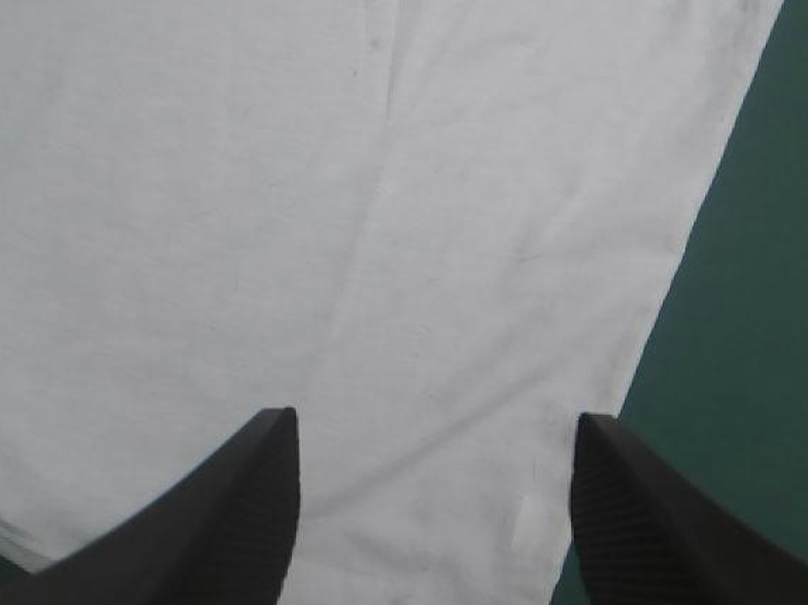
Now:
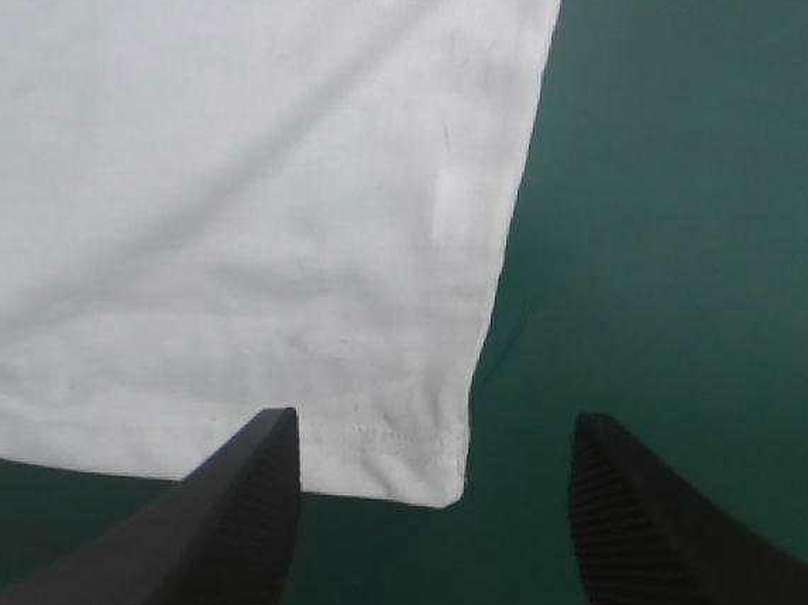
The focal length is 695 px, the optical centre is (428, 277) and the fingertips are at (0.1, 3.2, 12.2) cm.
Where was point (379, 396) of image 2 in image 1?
out of view
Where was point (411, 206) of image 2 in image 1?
[499, 518]
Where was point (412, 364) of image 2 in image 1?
out of view
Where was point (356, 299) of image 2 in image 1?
[446, 580]
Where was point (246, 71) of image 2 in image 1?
[406, 403]
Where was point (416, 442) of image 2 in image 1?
out of view
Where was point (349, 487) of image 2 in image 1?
out of view
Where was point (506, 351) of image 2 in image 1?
out of view
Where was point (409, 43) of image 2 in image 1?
[519, 403]
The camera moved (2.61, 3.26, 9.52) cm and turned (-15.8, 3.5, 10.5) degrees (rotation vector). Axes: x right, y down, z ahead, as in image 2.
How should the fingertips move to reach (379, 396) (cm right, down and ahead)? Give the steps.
Match in image 1: out of view, so can't triangulate
Depth ≈ 21.4 cm
Right of the camera = (x - centre x) · depth / focal length = (379 - 428) · 21.4 / 695 = -1.5 cm
Down from the camera = (y - centre y) · depth / focal length = (396 - 277) · 21.4 / 695 = 3.7 cm
Offset = (right, down, depth) - fingertips = (-1.5, 3.7, 21.4) - (0.1, 3.2, 12.2) = (-1.6, 0.5, 9.2) cm
Would closing now pinch that exact spot? no
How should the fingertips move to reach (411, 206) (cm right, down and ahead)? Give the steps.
Match in image 1: (499, 518)
Lens distortion: small
With the camera's turn undone = (499, 518) rotated by (15.8, -3.5, -10.5) degrees = (477, 306)
Shift in y = 306 - 206 = 100 px
Pixels from centre = 306 - 277 = 29 px
Depth = (focal length · move down - pixels from centre · move ahead) / shift = (695 · 3.26 - 29 · 9.52) / 100 = (2265.7 - 276.08) / 100 = 1989.62 / 100 = 19.9 cm
Right of the camera = (x - centre x) · depth / focal length = (411 - 428) · 19.9 / 695 = -0.5 cm
Down from the camera = (y - centre y) · depth / focal length = (206 - 277) · 19.9 / 695 = -2.0 cm
Offset = (right, down, depth) - fingertips = (-0.5, -2.0, 19.9) - (0.1, 3.2, 12.2) = (-0.6, -5.2, 7.7) cm
Would closing now pinch that exact spot? no
